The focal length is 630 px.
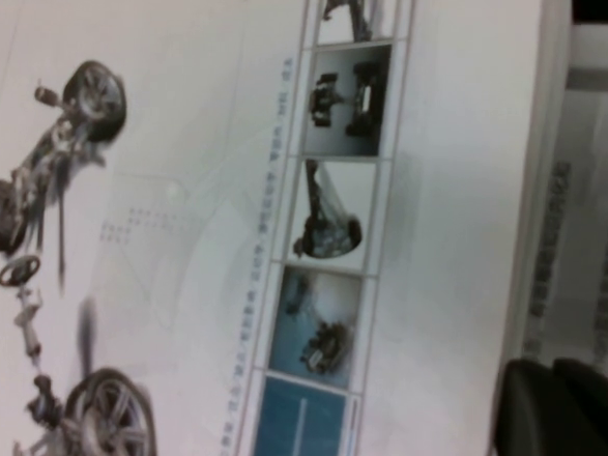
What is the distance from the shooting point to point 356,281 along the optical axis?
0.419ft

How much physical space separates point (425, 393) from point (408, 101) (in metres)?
0.058

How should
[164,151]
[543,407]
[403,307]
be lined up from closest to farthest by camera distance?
1. [543,407]
2. [403,307]
3. [164,151]

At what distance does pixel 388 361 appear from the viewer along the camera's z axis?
12.3 cm

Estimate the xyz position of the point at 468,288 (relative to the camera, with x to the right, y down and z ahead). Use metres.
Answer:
(0.031, 0.011, 0.118)

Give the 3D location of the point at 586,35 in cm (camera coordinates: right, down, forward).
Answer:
(7.0, -4.8, 15.8)

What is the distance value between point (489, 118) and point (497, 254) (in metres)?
0.026

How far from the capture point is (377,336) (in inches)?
4.89

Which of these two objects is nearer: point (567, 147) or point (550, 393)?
point (550, 393)

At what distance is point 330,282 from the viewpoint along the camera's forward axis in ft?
0.427

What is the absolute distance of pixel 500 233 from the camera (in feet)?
0.385

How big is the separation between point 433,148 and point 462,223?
0.053 ft

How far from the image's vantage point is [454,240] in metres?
0.121

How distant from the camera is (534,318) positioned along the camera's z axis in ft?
0.481

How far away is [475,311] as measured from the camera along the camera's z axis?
117 millimetres

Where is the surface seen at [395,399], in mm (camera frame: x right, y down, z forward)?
(18, 33, 121)

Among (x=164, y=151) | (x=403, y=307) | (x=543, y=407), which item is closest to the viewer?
(x=543, y=407)

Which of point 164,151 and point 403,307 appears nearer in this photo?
point 403,307

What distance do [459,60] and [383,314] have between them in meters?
0.052

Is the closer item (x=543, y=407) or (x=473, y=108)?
(x=543, y=407)

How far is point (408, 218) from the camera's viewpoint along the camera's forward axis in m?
0.125

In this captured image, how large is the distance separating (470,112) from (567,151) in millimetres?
39
